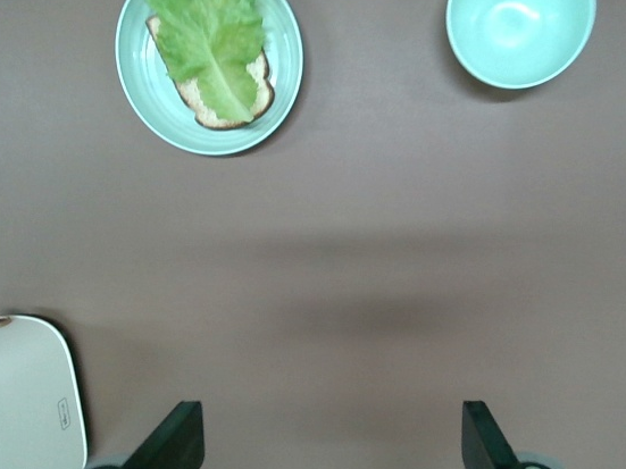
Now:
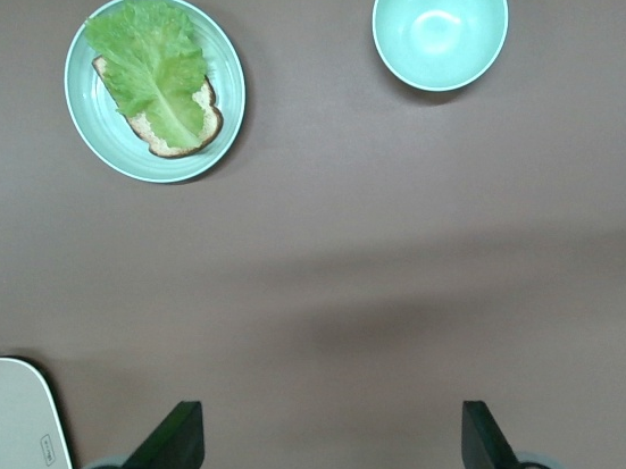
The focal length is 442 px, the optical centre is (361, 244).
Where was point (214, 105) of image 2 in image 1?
[267, 78]
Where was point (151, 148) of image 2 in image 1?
[198, 117]
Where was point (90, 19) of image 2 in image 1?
out of view
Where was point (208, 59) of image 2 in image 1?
[266, 30]
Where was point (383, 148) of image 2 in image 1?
[438, 142]
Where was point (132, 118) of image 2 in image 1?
[181, 84]
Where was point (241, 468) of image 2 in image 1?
[253, 452]
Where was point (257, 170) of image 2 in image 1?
[304, 152]
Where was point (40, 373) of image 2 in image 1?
[61, 334]
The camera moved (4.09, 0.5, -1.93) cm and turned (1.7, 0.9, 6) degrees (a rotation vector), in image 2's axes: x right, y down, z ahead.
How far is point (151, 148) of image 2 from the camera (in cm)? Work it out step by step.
Match in image 1: (198, 117)
Lens distortion: small
With the camera's turn undone = (198, 117) rotated by (-1.7, -0.9, -6) degrees = (180, 148)
Shift in x = 180 - 151 = 29 px
Pixels from centre = 180 - 361 = -181 px
Depth = (focal length * move right - pixels from centre * move ahead) / shift = (442 * 4.09 - (-181) * (-1.93)) / 29 = (1807.78 - 349.33) / 29 = 1458.45 / 29 = 50.3 cm
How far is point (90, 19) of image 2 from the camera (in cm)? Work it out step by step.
Match in image 1: out of view, so can't triangulate
Depth: about 45.9 cm
